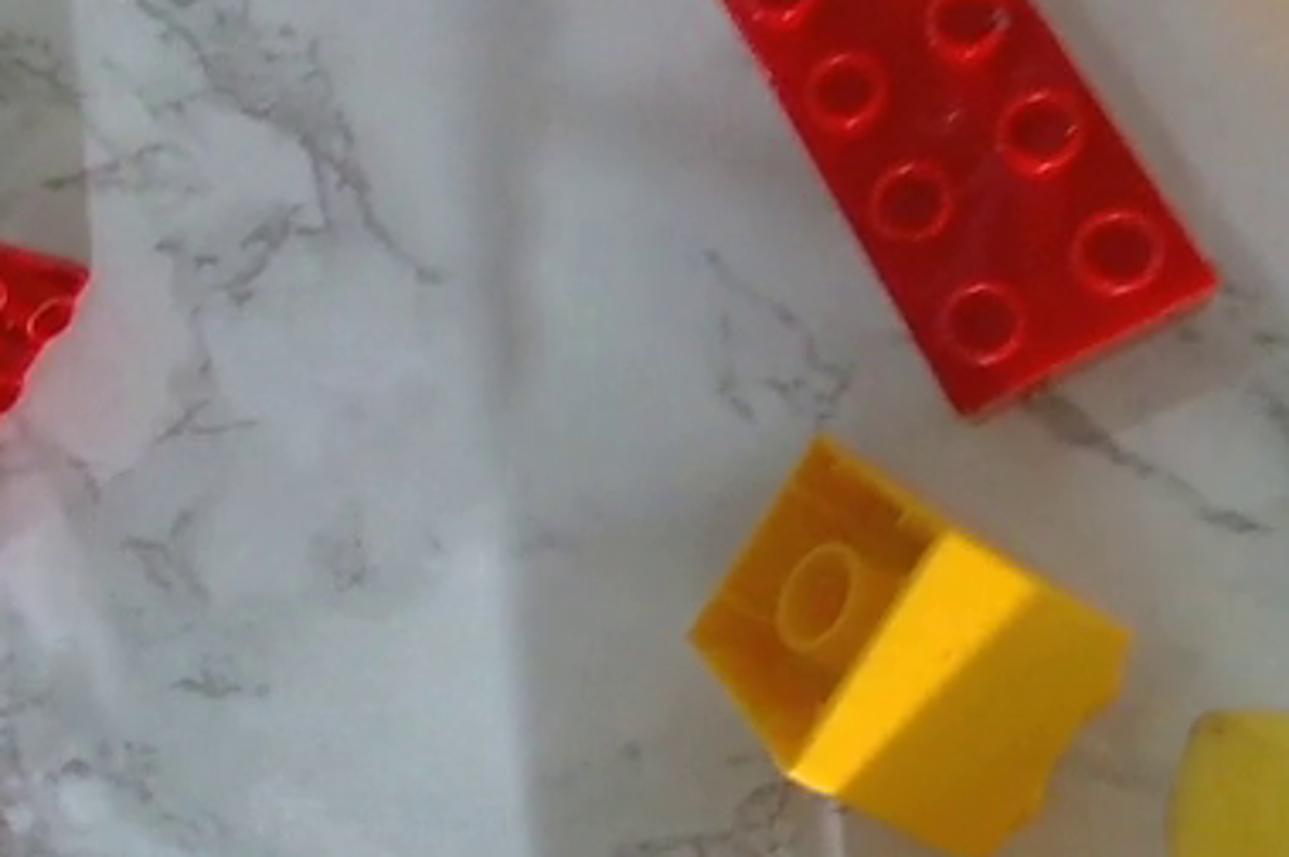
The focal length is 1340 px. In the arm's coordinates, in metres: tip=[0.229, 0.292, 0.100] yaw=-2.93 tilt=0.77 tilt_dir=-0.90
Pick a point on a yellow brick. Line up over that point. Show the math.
Yellow brick: pixel (906, 647)
Where the gripper would land: (744, 705)
Gap right in the image ≈ 0.019 m
Gap up in the image ≈ 0.007 m
Image right, in the arm's axes = (cos(yaw), sin(yaw)) = (cos(-2.93), sin(-2.93)) = (-0.978, -0.210)
Image up, in the arm's axes = (-sin(yaw), cos(yaw)) = (0.210, -0.978)
Move = gap right · image right + gap up · image up = 0.019 · (-0.978, -0.210) + 0.007 · (0.210, -0.978) = (-0.017, -0.011) m
Goal = tip + move = (0.229, 0.292) + (-0.017, -0.011) = (0.212, 0.281) m
Distance to move = √((-0.017)² + (-0.011)²) = 0.02025 m
Lined up before moving (within 0.02 m)? 0.02025 ≥ 0.02, so no
